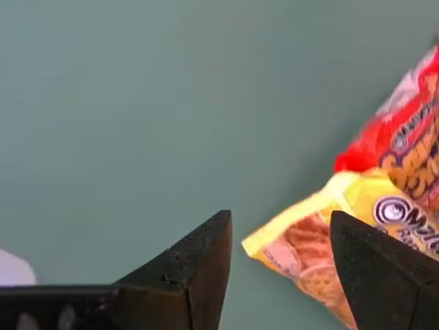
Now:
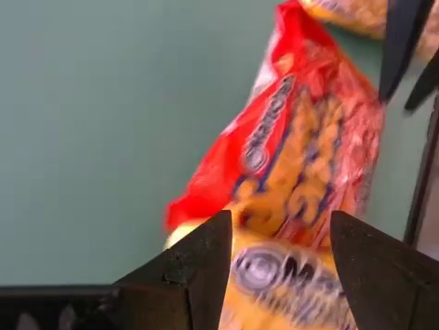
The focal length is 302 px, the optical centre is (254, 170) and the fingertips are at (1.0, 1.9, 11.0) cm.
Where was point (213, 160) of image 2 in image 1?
[369, 135]
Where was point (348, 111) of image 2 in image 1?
out of view
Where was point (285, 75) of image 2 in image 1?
[433, 90]
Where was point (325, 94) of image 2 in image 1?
out of view
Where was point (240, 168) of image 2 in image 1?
[388, 146]
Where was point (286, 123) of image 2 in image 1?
[427, 125]
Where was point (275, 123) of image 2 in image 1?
[419, 123]
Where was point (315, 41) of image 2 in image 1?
out of view
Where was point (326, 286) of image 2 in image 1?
[423, 238]
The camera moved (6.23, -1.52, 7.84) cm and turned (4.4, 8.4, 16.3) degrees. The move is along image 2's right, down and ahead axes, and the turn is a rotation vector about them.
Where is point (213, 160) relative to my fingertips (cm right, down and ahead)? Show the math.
Same point in image 1: (369, 135)
Lens distortion: small
Without the rotation = (369, 135) rotated by (-4.4, -8.4, -16.3) degrees = (310, 136)
Parallax in x = 310 - 213 = 97 px
Pixels from centre = 310 - 254 = 56 px
Depth = (focal length * move right - pixels from centre * move ahead) / parallax = (302 * 6.23 - 56 * 7.84) / 97 = (1881.46 - 439.04) / 97 = 1442.42 / 97 = 14.9 cm
Right of the camera = (x - centre x) * depth / focal length = (213 - 254) * 14.9 / 302 = -2.0 cm
Down from the camera = (y - centre y) * depth / focal length = (160 - 170) * 14.9 / 302 = -0.5 cm
Offset = (right, down, depth) - fingertips = (-2.0, -0.5, 14.9) - (1.0, 1.9, 11.0) = (-3.0, -2.4, 3.9) cm
Between the fingers? no
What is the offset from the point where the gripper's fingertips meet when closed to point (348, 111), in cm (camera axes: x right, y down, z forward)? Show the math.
Same point in image 1: out of view, so can't triangulate
Estimated depth ≈ 16.9 cm
Right of the camera = (x - centre x) * depth / focal length = (348 - 254) * 16.9 / 302 = 5.3 cm
Down from the camera = (y - centre y) * depth / focal length = (111 - 170) * 16.9 / 302 = -3.3 cm
Offset = (right, down, depth) - fingertips = (5.3, -3.3, 16.9) - (1.0, 1.9, 11.0) = (4.3, -5.2, 5.9) cm
Between the fingers? no
